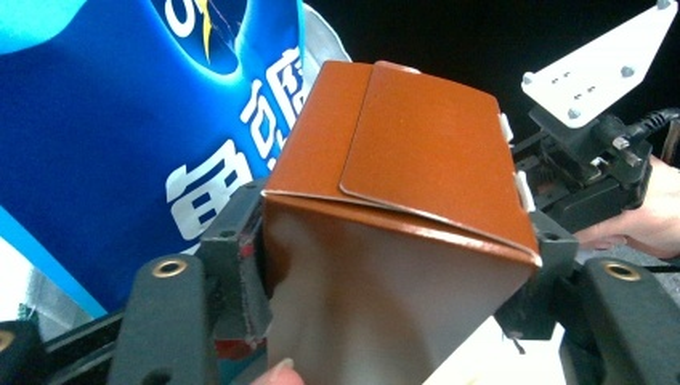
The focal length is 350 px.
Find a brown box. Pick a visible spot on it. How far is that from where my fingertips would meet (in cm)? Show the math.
Where the fingertips would meet: pixel (371, 199), depth ≈ 11.2 cm
Brown box: pixel (400, 217), depth ≈ 6.9 cm
Ahead = object depth - fingertip depth = 6.9 - 11.2 = -4.3 cm
Right of the fingertips ≈ 0.2 cm
Down from the fingertips ≈ 0.3 cm
Total distance = √(ahead² + right² + down²) = √((-4.3)² + 0.2² + 0.3²) = 4.3 cm
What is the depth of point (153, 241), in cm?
10.3
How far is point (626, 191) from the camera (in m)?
0.21
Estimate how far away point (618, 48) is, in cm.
19.6
